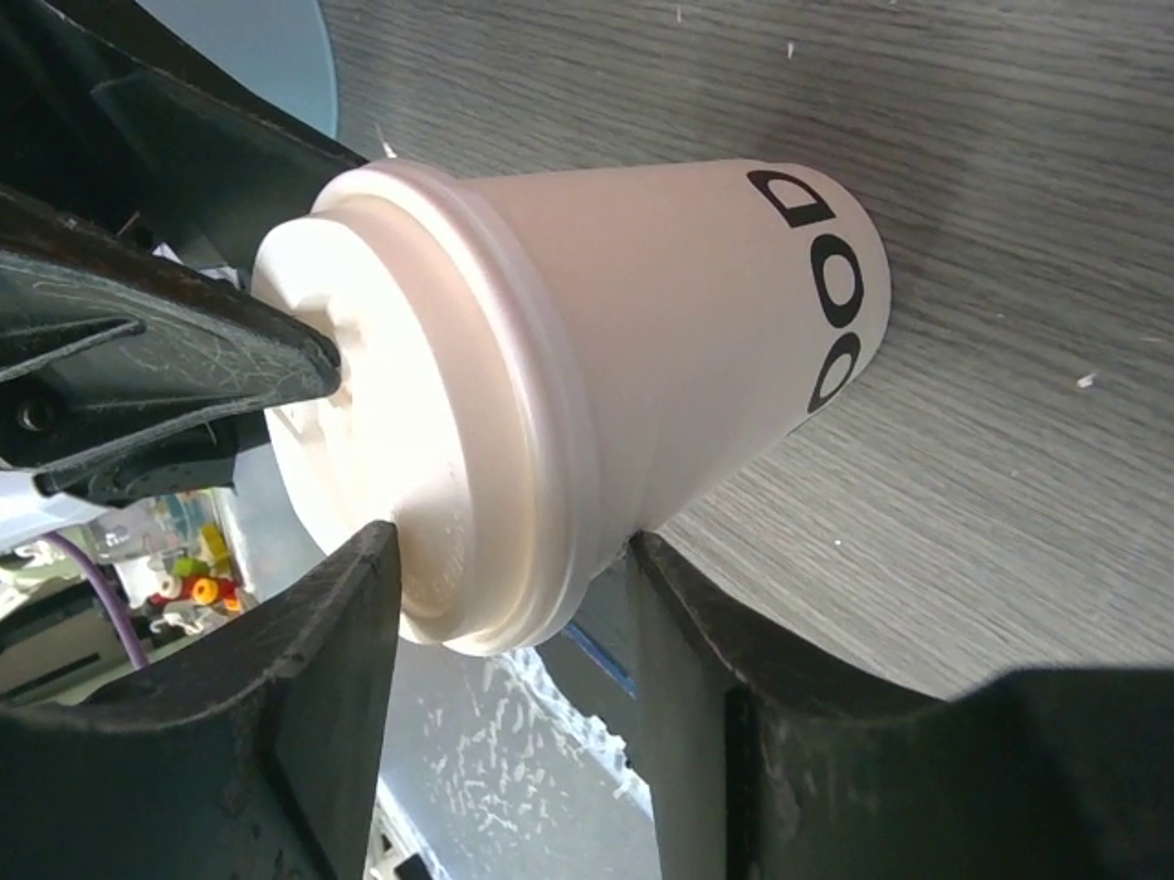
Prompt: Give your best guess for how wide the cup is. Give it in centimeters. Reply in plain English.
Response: The cup: about 7.5cm.

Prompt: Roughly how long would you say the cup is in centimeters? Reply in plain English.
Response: Looks like 12.0cm.

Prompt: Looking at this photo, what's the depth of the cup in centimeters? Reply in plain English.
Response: About 12.3cm from the camera.

